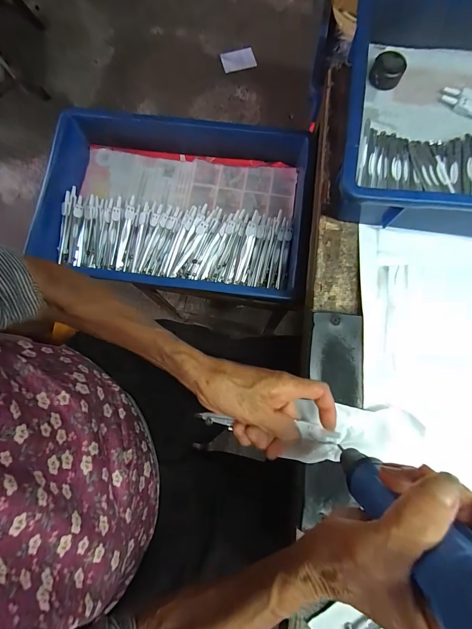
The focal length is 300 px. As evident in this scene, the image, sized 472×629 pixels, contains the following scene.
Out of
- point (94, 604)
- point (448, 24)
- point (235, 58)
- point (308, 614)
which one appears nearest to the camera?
point (94, 604)

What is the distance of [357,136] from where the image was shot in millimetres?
282

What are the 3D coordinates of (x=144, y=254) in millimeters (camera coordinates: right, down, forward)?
(-157, -105, 514)

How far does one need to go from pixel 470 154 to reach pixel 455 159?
0.015 metres

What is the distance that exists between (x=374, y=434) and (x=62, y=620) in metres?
0.278

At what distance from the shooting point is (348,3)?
0.441 metres

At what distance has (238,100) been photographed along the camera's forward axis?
4.146 ft

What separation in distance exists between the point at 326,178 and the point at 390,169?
0.071 m

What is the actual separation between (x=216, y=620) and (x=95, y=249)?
51.3cm

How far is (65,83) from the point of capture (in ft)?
4.497

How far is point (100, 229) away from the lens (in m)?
0.530

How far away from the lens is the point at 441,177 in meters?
0.340

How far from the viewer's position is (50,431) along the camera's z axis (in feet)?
0.816

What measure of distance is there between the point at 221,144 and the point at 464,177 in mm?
378

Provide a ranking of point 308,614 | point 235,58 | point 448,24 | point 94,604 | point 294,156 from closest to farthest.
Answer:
point 94,604 < point 308,614 < point 448,24 < point 294,156 < point 235,58

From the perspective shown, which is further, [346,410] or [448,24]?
[448,24]

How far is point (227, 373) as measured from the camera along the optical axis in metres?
0.240

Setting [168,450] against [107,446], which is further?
[168,450]

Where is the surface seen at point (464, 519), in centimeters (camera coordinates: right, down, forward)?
(11.8, 10.6, 15.6)

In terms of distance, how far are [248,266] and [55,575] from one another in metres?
0.428

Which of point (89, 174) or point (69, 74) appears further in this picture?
point (69, 74)

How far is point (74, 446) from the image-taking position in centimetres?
26.4

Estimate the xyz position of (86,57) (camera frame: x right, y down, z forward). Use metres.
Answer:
(-0.693, -1.198, 1.380)
